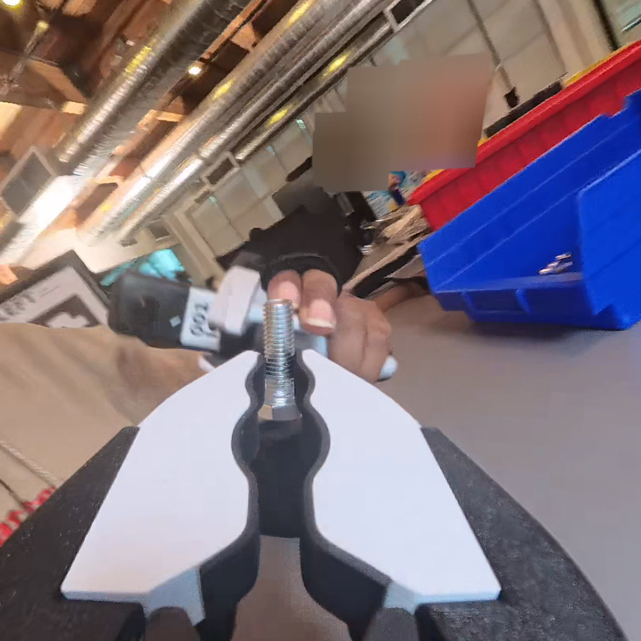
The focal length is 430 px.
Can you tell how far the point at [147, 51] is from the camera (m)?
3.475 m
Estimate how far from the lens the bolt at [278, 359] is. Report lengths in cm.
13.3 cm
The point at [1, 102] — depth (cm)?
324.8 cm
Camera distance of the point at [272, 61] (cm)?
542.9 cm
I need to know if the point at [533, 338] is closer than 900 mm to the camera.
Yes
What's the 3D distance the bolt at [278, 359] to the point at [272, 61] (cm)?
604.6 cm
